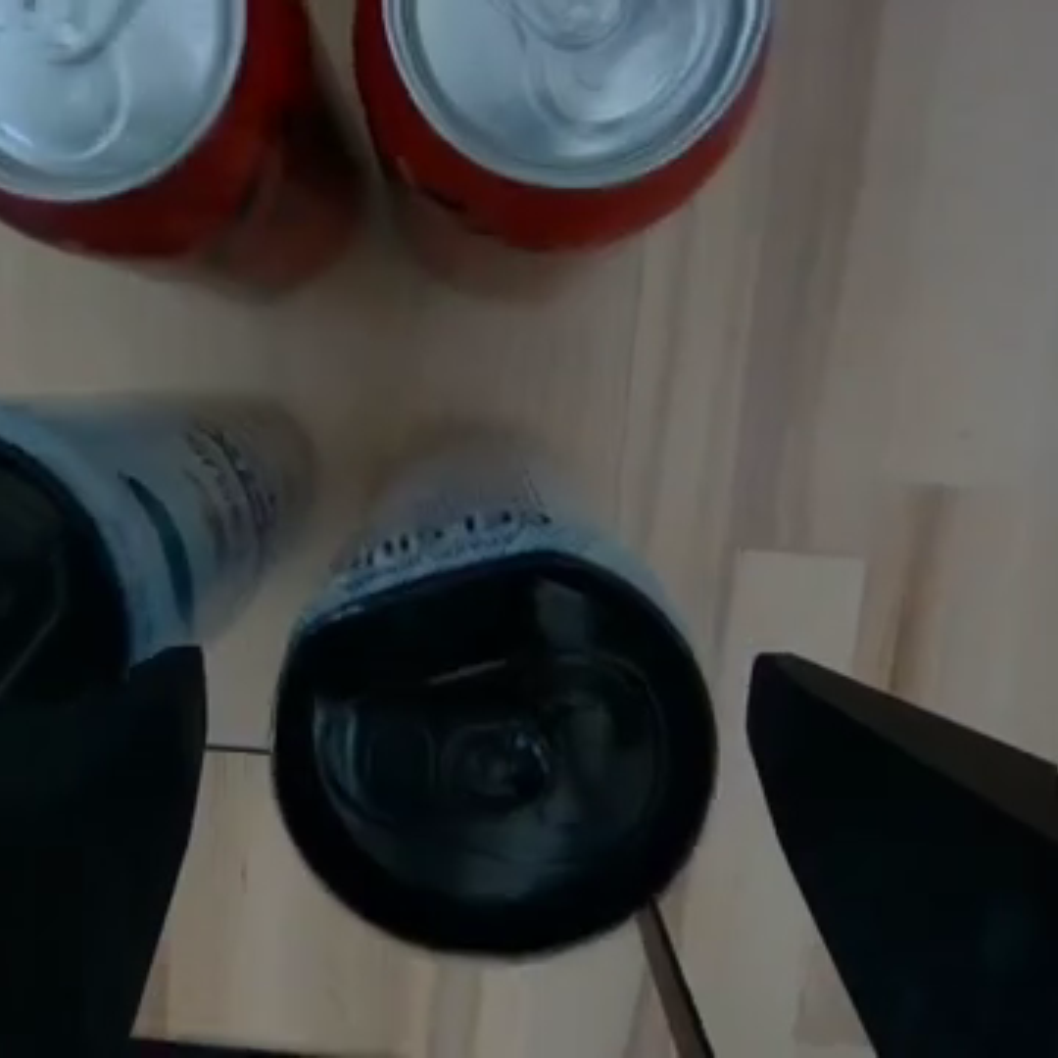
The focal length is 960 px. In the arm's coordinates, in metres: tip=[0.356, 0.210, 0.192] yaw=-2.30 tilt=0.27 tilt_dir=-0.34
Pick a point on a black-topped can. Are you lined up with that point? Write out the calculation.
Black-topped can: pixel (492, 709)
Going straight down, the gripper lands at: (506, 692)
Offset right in the image ≈ -0.001 m
Offset up in the image ≈ -0.001 m
Image right, in the arm's axes = (cos(yaw), sin(yaw)) = (cos(-2.30), sin(-2.30)) = (-0.666, -0.746)
Image up, in the arm's axes = (-sin(yaw), cos(yaw)) = (0.746, -0.666)
Move = offset right × image right + offset up × image up = -0.001 × (-0.666, -0.746) + (-0.001) × (0.746, -0.666) = (0.000, 0.001) m
New position = tip + move = (0.356, 0.210) + (0.000, 0.001) = (0.356, 0.211) m
Distance to move = √(0.000² + 0.001²) = 0.001 m
Lined up (within 0.02 m)? 0.001 < 0.02, so yes
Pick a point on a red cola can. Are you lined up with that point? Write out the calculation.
Red cola can: pixel (559, 107)
Going straight down, the gripper lands at: (506, 692)
Offset right in the image ≈ 0.007 m
Offset up in the image ≈ 0.078 m
Image right, in the arm's axes = (cos(yaw), sin(yaw)) = (cos(-2.30), sin(-2.30)) = (-0.666, -0.746)
Image up, in the arm's axes = (-sin(yaw), cos(yaw)) = (0.746, -0.666)
Move = offset right × image right + offset up × image up = 0.007 × (-0.666, -0.746) + 0.078 × (0.746, -0.666) = (0.054, -0.057) m
New position = tip + move = (0.356, 0.210) + (0.054, -0.057) = (0.410, 0.153) m
Distance to move = √(0.054² + (-0.057)²) = 0.079 m
Lined up (within 0.02 m)? 0.079 ≥ 0.02, so no
